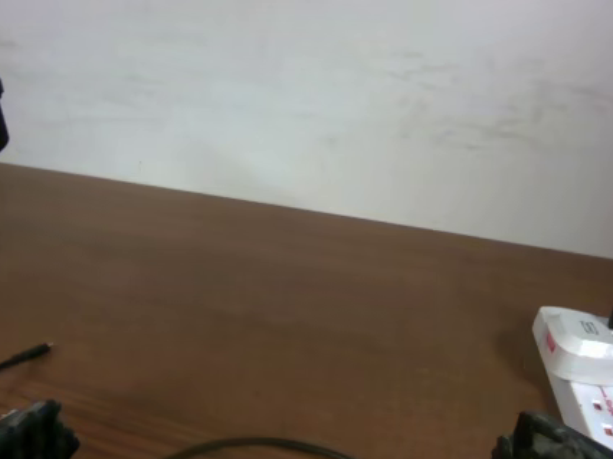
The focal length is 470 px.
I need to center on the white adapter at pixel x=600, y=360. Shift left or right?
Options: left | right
right
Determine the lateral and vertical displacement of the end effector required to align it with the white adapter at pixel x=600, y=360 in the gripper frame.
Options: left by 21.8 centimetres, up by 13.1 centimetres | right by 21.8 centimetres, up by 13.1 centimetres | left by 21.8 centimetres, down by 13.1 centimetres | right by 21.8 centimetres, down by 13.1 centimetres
right by 21.8 centimetres, down by 13.1 centimetres
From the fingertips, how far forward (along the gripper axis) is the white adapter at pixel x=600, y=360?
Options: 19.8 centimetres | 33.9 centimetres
19.8 centimetres
